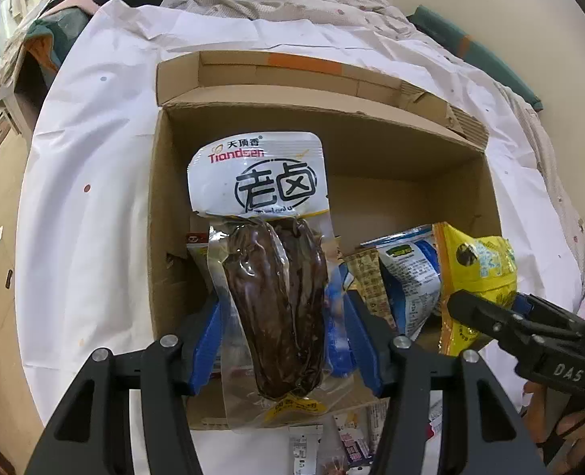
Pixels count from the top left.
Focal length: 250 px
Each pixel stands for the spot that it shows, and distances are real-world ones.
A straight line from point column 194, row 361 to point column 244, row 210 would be 0.069 m long.
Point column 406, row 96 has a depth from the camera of 0.290 m.
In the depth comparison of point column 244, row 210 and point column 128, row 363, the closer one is point column 128, row 363.
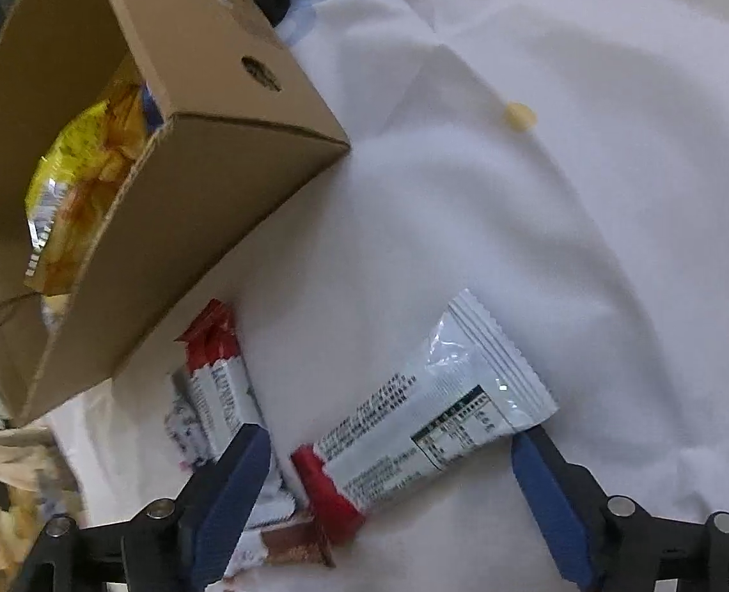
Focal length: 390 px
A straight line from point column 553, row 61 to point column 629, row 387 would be 0.103 m long.
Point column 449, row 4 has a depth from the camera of 0.122 m.
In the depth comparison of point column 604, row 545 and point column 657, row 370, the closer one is point column 604, row 545.
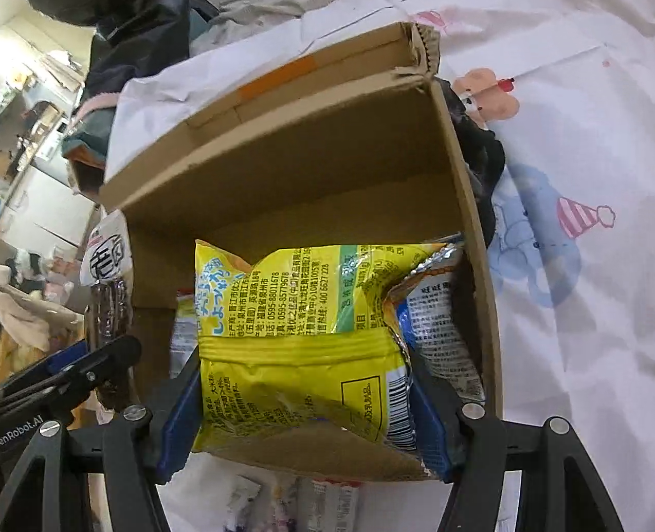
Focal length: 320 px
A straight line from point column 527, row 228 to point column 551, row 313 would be 0.069 m long.
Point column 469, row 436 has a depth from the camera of 0.066 m.
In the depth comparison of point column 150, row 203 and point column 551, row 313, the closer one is point column 551, row 313.
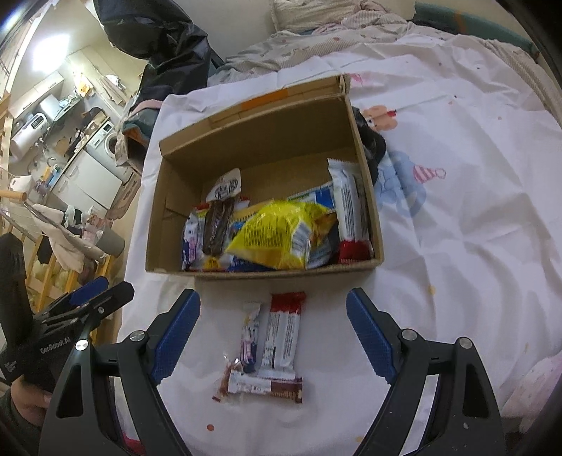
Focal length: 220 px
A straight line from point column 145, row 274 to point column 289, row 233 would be 0.364 m long.
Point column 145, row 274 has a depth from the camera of 0.388 m.
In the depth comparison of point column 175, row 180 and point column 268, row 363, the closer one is point column 268, row 363.
